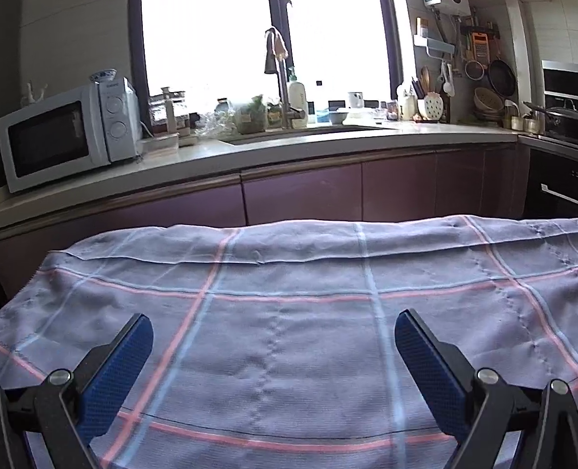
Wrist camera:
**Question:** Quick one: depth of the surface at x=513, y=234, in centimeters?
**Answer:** 32.5 centimeters.

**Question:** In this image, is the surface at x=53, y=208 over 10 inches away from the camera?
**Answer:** Yes.

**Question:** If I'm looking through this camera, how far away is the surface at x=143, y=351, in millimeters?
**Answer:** 98 millimeters.

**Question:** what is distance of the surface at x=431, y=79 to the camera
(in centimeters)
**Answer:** 141.4 centimeters.

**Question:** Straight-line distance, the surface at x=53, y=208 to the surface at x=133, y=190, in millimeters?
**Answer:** 207 millimeters.

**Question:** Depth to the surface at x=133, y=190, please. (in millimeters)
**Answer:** 603 millimeters.

